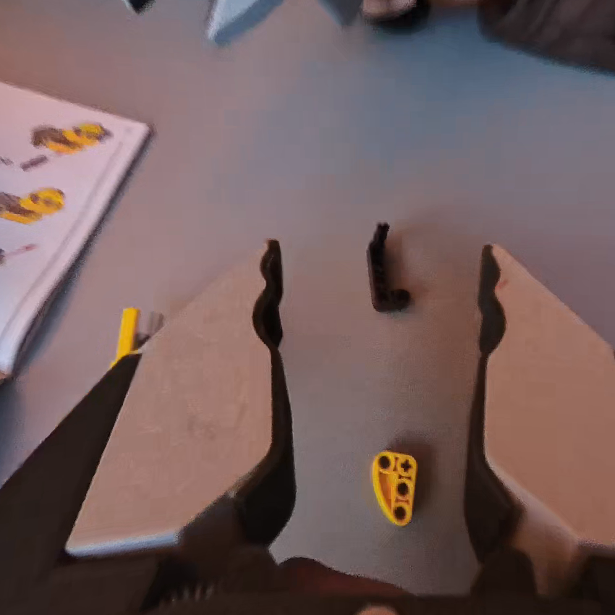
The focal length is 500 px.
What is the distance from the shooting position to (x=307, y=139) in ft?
0.793

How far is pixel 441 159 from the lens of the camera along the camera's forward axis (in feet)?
0.790

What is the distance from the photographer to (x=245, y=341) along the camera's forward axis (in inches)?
3.83

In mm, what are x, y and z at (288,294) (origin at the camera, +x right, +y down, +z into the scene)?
(-7, -6, 213)

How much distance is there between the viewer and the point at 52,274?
8.25 inches

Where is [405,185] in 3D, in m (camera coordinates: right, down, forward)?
(0.048, -0.060, 0.235)

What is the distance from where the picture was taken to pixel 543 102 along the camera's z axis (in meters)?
0.258

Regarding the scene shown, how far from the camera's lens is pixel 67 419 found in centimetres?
8.5

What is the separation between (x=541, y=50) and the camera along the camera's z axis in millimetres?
264

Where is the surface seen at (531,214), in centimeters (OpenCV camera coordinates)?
(11.1, -4.6, 23.1)

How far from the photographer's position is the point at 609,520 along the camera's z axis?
0.060 m

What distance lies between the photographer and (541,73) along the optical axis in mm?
265
